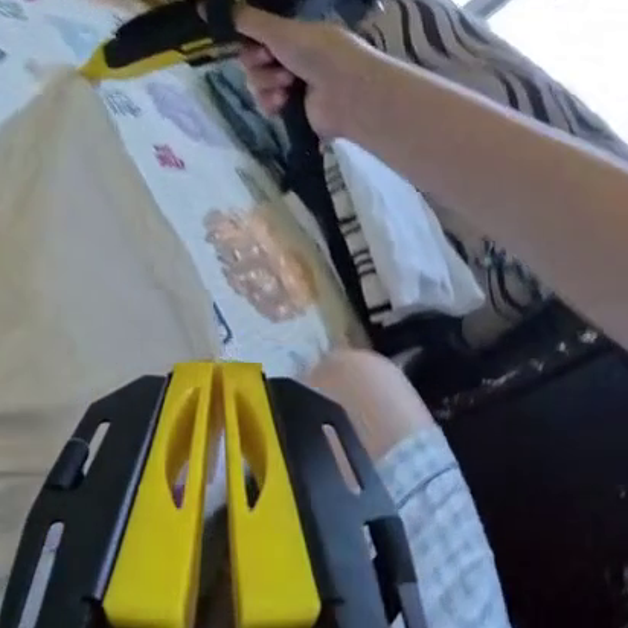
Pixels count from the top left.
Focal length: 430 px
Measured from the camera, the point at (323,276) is 795 mm away.
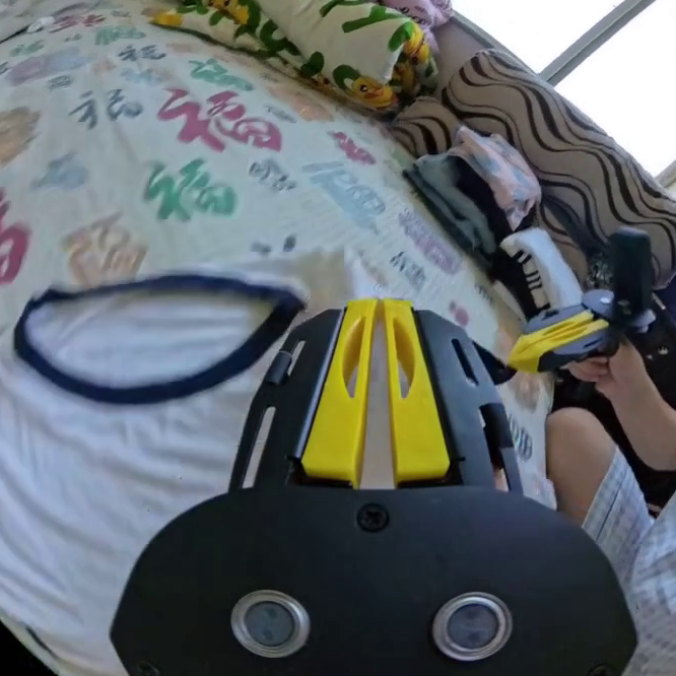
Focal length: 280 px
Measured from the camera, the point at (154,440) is 213 mm away.
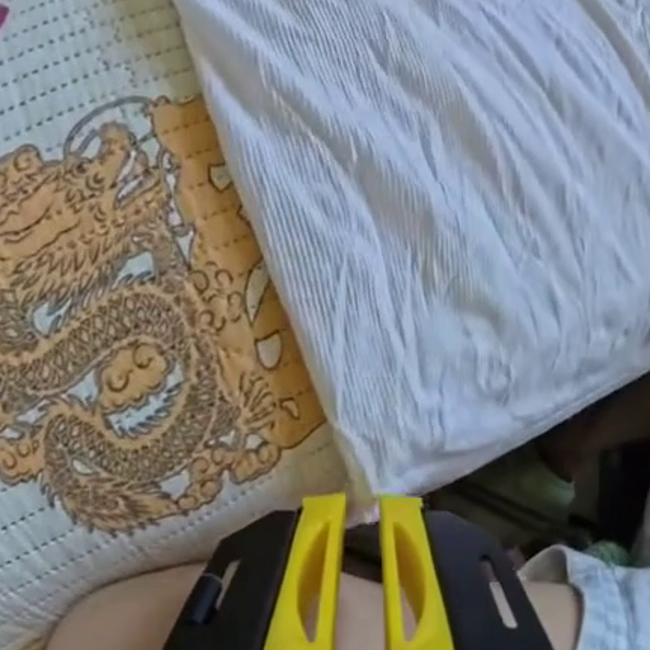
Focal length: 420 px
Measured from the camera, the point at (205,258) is 213 mm away.
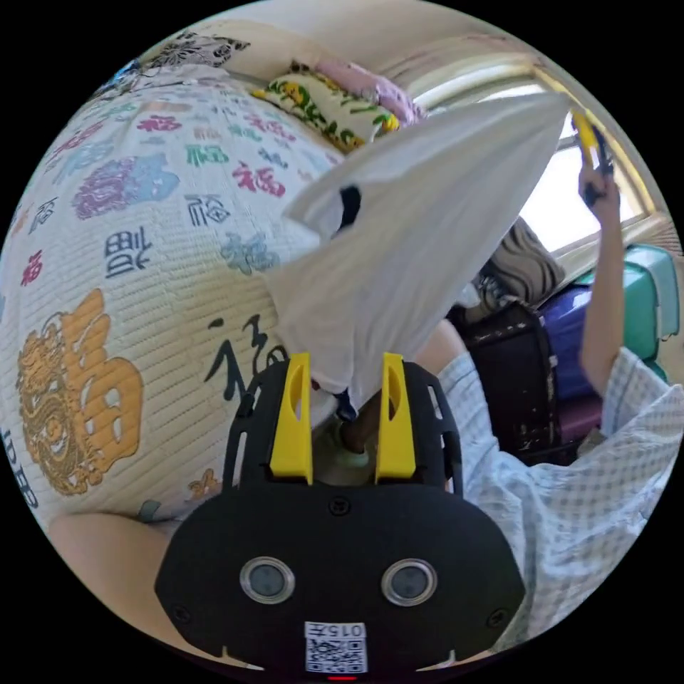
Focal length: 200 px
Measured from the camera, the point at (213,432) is 200 mm away.
